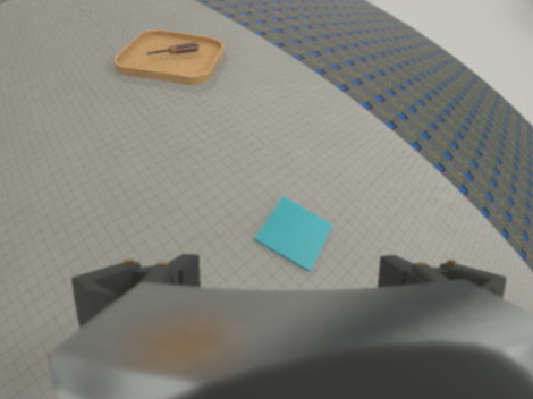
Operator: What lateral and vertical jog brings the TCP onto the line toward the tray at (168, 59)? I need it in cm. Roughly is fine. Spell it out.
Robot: fifteen centimetres to the left / twenty-two centimetres up
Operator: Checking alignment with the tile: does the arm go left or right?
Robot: right
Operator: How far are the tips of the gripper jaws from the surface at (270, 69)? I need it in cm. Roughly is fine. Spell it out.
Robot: thirty-five centimetres
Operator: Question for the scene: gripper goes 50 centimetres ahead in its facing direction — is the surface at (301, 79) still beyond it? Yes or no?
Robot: no
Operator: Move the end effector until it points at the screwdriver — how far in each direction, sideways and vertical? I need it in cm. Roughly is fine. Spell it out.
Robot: fourteen centimetres to the left / twenty-four centimetres up
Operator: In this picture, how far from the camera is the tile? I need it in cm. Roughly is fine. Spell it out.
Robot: twenty-five centimetres
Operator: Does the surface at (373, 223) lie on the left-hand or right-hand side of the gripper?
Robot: right
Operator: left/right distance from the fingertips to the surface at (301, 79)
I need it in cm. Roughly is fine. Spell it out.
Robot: three centimetres to the right
